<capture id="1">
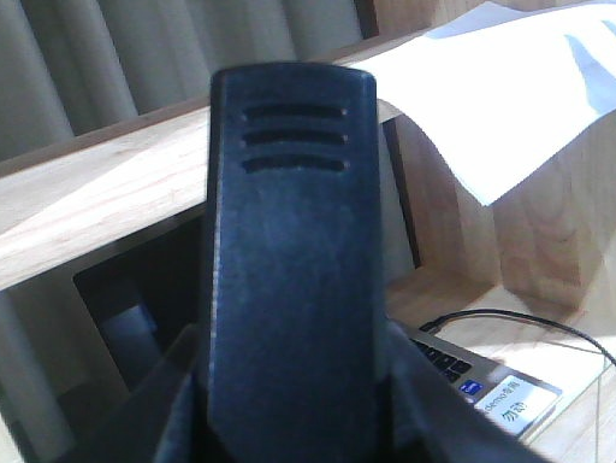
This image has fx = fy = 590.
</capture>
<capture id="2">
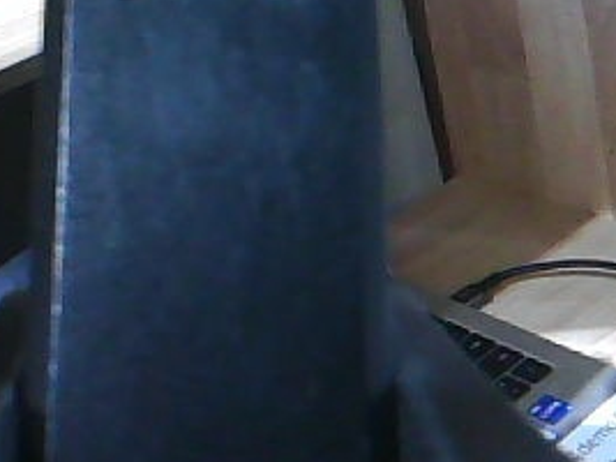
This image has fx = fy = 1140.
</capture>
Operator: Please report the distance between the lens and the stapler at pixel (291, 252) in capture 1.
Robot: 9.8 centimetres.
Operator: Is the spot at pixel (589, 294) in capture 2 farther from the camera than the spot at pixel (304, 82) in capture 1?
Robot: Yes.
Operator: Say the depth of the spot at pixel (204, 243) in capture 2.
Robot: 9.6 centimetres.
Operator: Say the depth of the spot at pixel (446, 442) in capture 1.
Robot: 8.1 centimetres.
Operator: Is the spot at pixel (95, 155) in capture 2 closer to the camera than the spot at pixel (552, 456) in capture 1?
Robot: Yes.
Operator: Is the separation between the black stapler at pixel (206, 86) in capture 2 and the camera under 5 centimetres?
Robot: No.
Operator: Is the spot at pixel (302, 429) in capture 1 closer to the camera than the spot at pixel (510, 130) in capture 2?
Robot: Yes.
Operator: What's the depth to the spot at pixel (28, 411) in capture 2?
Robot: 10.1 centimetres.
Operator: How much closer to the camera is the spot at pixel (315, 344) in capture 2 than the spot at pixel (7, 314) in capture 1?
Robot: 53.8 centimetres.
